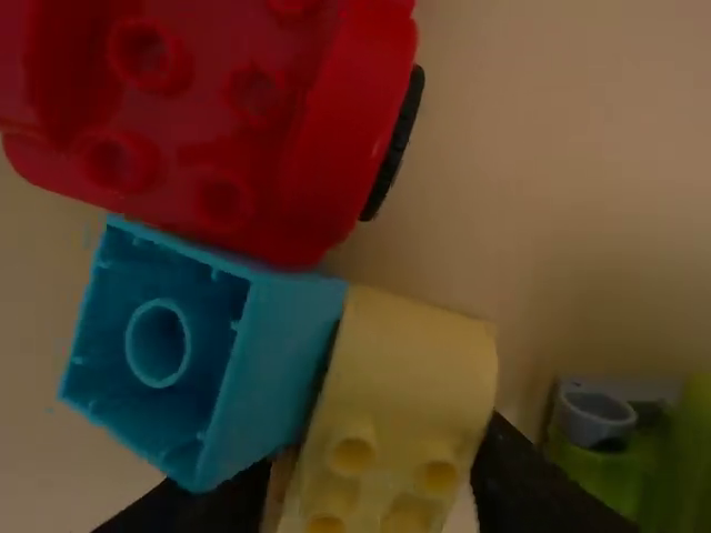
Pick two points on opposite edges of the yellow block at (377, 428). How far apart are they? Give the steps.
Actual size ~ 2.9 cm
Edge pixels: (314, 406), (472, 461)
Size in pixels = sqrt((472 - 314)**2 + (461 - 406)**2) = 167 px
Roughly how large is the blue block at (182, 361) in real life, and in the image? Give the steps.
Actual size ~ 3.8 cm
Edge pixels: (74, 330), (314, 399)
Size in pixels = sqrt((314 - 74)**2 + (399 - 330)**2) = 250 px
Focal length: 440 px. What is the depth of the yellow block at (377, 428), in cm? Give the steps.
Distance from the camera = focal length * actual size / size in pixels = 440 * 2.9 / 167 = 7.6 cm
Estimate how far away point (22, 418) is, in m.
0.097
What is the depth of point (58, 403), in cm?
9.7
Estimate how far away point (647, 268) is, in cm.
9.7
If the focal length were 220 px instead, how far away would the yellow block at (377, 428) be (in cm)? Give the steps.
Distance from the camera = focal length * actual size / size in pixels = 220 * 2.9 / 167 = 3.8 cm
